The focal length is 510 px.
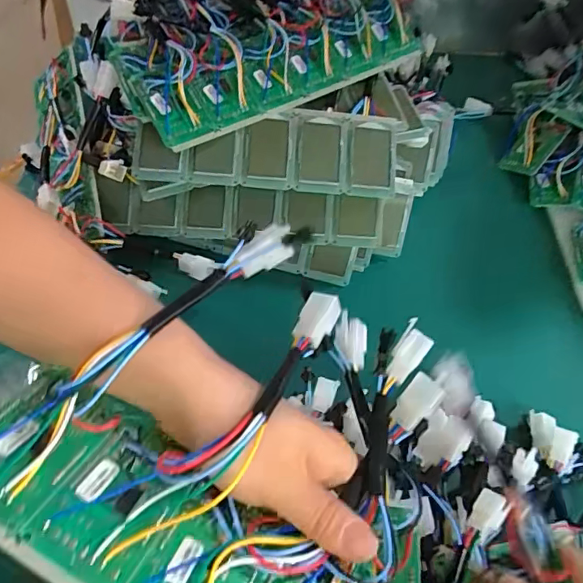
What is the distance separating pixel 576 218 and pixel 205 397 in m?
0.485

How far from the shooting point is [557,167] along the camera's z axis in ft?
1.916

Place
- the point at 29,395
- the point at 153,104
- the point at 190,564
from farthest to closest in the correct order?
the point at 153,104
the point at 29,395
the point at 190,564

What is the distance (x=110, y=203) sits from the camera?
0.505 metres

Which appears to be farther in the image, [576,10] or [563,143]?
[576,10]

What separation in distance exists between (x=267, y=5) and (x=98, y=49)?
18.8 centimetres

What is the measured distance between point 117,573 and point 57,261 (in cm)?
15.1

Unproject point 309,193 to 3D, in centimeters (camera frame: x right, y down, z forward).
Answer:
(1.7, -9.3, 48.2)

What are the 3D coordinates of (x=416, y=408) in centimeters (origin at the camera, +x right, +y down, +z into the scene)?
(6.7, 6.3, 28.0)

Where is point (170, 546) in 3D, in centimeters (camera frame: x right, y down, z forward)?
(-5.4, 11.3, 23.0)

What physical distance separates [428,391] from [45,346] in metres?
0.205

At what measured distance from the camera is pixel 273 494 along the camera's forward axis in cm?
24.3

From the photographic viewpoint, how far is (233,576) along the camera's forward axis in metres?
0.227

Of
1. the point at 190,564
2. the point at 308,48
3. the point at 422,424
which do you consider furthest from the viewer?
the point at 308,48

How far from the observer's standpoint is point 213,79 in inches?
18.25

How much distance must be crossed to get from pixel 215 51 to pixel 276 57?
2.31 inches

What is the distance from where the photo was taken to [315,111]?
0.491 meters

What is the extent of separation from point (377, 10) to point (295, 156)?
20.0cm

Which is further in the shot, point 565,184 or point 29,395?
point 565,184

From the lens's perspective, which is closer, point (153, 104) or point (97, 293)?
point (97, 293)

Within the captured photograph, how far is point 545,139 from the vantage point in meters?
0.601

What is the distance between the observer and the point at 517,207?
58.0 centimetres

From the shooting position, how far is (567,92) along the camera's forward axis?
59.0 cm
